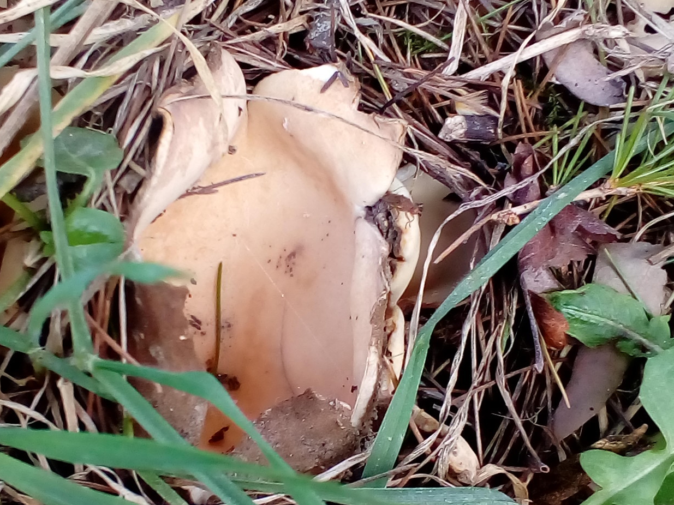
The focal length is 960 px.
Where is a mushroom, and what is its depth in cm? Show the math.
Position in the image: (273, 256)
Edge pixels: (269, 76), (290, 461)
Size in the image = sqrt((290 - 269)**2 + (461 - 76)**2) = 386 px
True size ~ 7.2 cm
Depth = focal length * true size / size in the image = 960 * 7.2 / 386 = 17.9 cm
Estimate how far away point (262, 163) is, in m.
0.18
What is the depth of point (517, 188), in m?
0.20
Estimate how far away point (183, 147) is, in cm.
16.2
